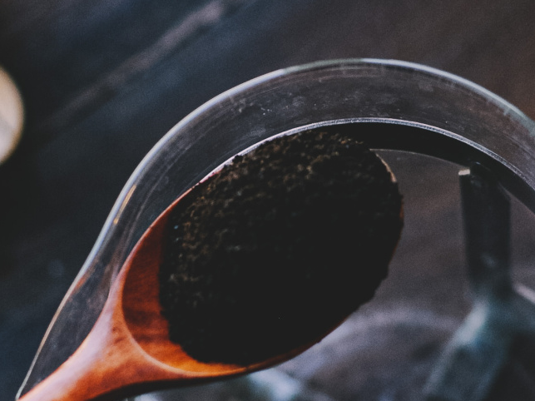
Prompt: The coffee grounds at pixel x=278, y=248 or the spot at pixel x=492, y=349: which one is nearer the camera?
Response: the coffee grounds at pixel x=278, y=248

Prompt: The spot at pixel x=106, y=187 or the spot at pixel x=213, y=280: which one is nearer the camera?
Response: the spot at pixel x=213, y=280

Prompt: Please tell me the depth of the spot at pixel x=177, y=269 as seen from the camera.
Response: approx. 0.228 meters

Prompt: Could you tell me how far apart the coffee grounds at pixel x=278, y=248 and the spot at pixel x=106, y=187 really are?
Response: approx. 0.093 meters

